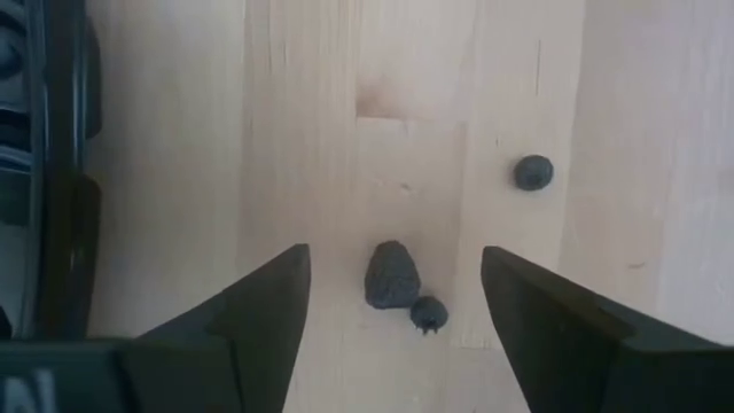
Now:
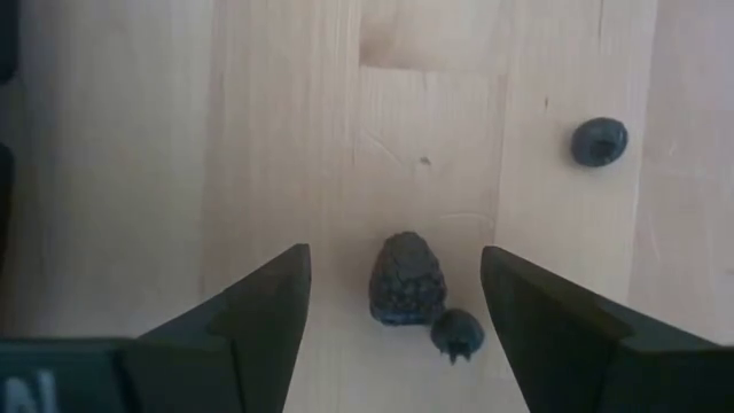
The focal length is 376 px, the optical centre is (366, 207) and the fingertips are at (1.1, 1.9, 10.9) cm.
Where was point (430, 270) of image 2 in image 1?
[408, 267]
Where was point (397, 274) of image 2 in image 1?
[384, 271]
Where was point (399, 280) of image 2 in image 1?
[385, 276]
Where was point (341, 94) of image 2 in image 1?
[342, 138]
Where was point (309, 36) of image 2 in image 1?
[317, 93]
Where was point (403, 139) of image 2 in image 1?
[389, 170]
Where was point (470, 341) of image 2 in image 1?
[438, 319]
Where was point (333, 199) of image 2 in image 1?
[336, 216]
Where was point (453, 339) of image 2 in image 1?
[425, 317]
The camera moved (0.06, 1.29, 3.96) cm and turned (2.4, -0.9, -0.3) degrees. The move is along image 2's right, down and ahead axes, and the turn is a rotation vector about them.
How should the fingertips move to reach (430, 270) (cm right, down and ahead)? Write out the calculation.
In image 1: (408, 267)
Lens distortion: small
With the camera's turn undone = (408, 267) rotated by (-2.4, 0.9, 0.3) degrees = (414, 284)
Shift in x = 414 - 430 = -16 px
Pixels from centre = 414 - 366 = 48 px
Depth = (focal length * move right - pixels from centre * move ahead) / shift = (376 * 0.06 - 48 * 3.96) / (-16) = (22.56 - 190.08) / (-16) = -167.52 / (-16) = 10.5 cm
Right of the camera = (x - centre x) * depth / focal length = (430 - 366) * 10.5 / 376 = 1.8 cm
Down from the camera = (y - centre y) * depth / focal length = (270 - 207) * 10.5 / 376 = 1.8 cm
Offset = (right, down, depth) - fingertips = (1.8, 1.8, 10.5) - (1.1, 1.9, 10.9) = (0.7, -0.1, -0.4) cm
Between the fingers? yes
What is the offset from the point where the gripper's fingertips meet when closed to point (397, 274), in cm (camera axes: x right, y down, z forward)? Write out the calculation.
In image 1: (384, 271)
Lens distortion: small
With the camera's turn undone = (384, 271) rotated by (-2.4, 0.9, 0.3) degrees = (390, 288)
Shift in y = 288 - 274 = 14 px
Pixels from centre = 288 - 207 = 81 px
Depth = (focal length * move down - pixels from centre * move ahead) / shift = (376 * 1.29 - 81 * 3.96) / 14 = (485.04 - 320.76) / 14 = 164.28 / 14 = 11.7 cm
Right of the camera = (x - centre x) * depth / focal length = (397 - 366) * 11.7 / 376 = 1.0 cm
Down from the camera = (y - centre y) * depth / focal length = (274 - 207) * 11.7 / 376 = 2.1 cm
Offset = (right, down, depth) - fingertips = (1.0, 2.1, 11.7) - (1.1, 1.9, 10.9) = (-0.1, 0.2, 0.8) cm
Between the fingers? maybe
